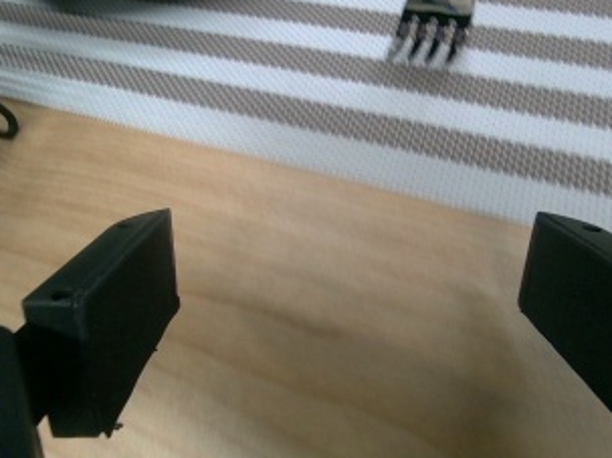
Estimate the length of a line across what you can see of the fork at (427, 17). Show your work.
Physical size: about 2.3 cm
Edge pixels: (405, 9), (468, 32)
Size in pixels = sqrt((468 - 405)^2 + (32 - 9)^2) = 67 px
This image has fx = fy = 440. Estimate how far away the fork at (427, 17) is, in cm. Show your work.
Depth = focal length * physical size / size in pixels = 440 * 2.3 / 67 = 15.1 cm
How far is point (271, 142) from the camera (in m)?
0.145
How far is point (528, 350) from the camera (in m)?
0.109
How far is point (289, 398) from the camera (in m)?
0.112
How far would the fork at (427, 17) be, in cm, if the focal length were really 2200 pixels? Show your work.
Depth = focal length * physical size / size in pixels = 2200 * 2.3 / 67 = 75.5 cm
